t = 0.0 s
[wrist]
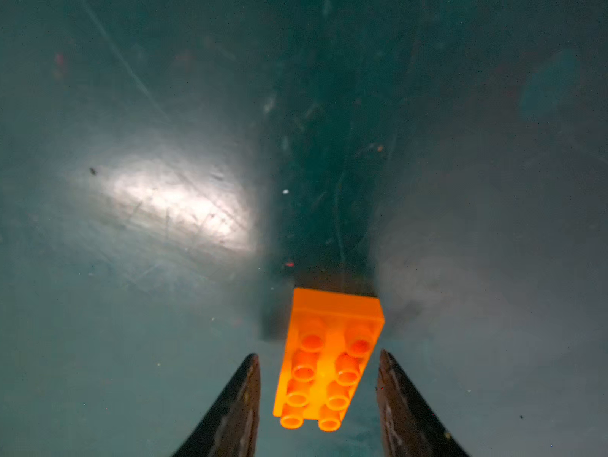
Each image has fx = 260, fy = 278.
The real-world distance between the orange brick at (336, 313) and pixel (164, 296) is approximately 6.6cm.
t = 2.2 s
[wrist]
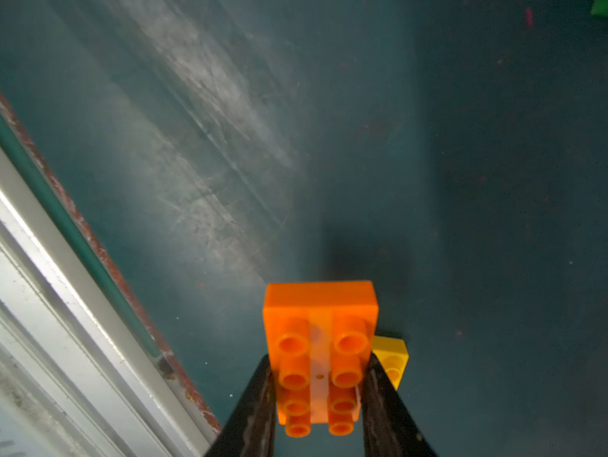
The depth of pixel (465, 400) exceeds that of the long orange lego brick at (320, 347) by 6.9cm.
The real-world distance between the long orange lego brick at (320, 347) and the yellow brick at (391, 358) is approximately 6.7cm.
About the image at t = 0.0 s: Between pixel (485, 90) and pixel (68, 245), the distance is 13.5cm.
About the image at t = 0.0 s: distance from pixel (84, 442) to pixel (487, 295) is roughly 22.0cm
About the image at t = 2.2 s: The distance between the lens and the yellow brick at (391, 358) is 12.6cm.
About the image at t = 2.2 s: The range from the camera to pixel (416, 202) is 10.8cm.
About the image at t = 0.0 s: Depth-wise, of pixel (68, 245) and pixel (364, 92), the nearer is pixel (364, 92).
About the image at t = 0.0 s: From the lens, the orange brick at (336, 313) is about 8.1cm away.
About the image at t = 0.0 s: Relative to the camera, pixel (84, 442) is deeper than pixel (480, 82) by 8.1cm.
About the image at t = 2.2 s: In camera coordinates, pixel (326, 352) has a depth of 7.9cm.
